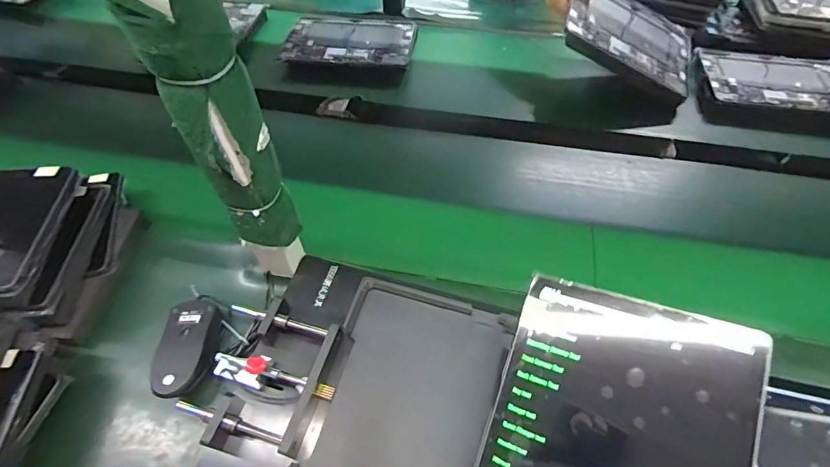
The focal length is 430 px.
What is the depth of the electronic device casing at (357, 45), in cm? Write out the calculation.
Opposite edges: (285, 38), (413, 45)
True size ≈ 26.2 cm
Size in pixels = √((413 - 285)² + (45 - 38)²) = 128 px
Distance from the camera = focal length · true size / size in pixels = 430 · 26.2 / 128 = 88.0 cm
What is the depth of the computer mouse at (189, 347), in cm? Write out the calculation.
Opposite edges: (206, 296), (169, 398)
True size ≈ 12.4 cm
Size in pixels = √((206 - 169)² + (398 - 296)²) = 109 px
Distance from the camera = focal length · true size / size in pixels = 430 · 12.4 / 109 = 48.9 cm
